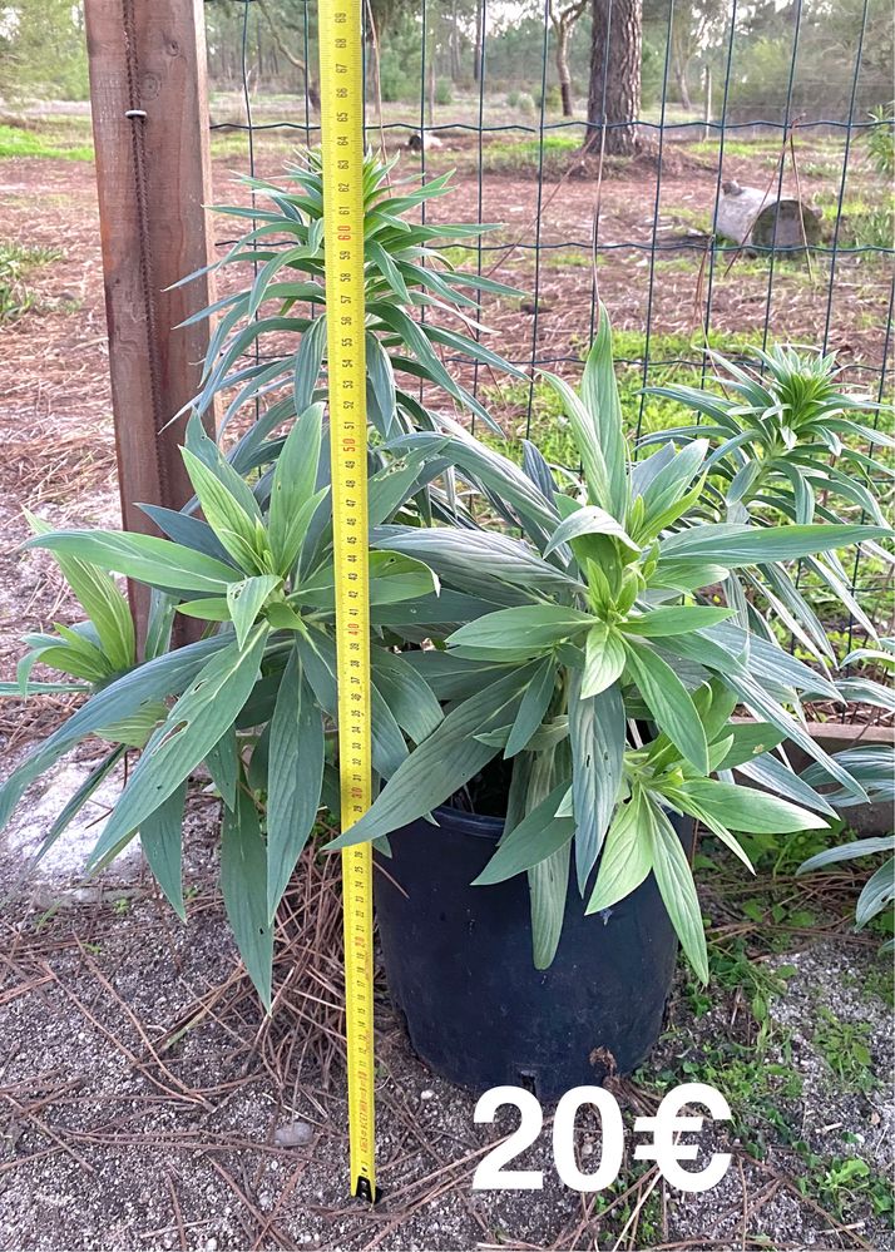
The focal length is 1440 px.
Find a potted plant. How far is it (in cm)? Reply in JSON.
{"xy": [580, 752], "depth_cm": 105.9}
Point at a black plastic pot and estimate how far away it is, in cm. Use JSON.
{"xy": [498, 974], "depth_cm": 125.7}
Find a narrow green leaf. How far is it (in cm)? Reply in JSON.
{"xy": [292, 778], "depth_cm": 107.8}
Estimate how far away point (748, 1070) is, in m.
1.33
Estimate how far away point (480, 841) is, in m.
1.21
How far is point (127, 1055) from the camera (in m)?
1.34
